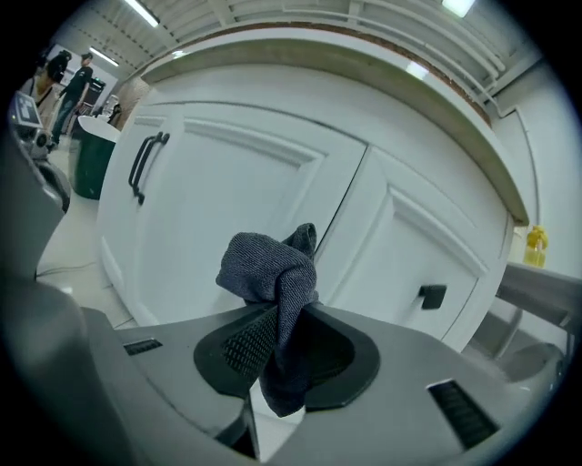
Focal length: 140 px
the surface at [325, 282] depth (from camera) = 0.123 m.
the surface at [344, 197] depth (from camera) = 0.119 m.
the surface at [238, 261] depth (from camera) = 0.097 m.
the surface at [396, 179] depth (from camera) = 0.109 m.
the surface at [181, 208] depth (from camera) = 0.150 m.
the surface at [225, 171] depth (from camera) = 0.139 m.
